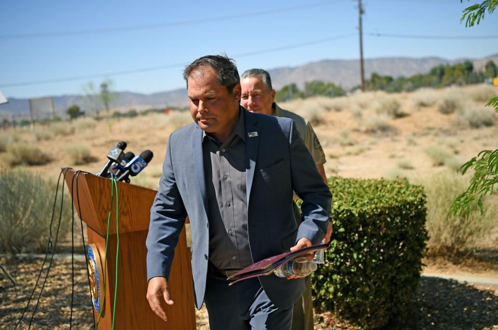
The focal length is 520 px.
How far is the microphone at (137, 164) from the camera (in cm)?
328.1
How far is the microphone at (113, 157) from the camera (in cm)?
323.8
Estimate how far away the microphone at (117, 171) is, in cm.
323.0
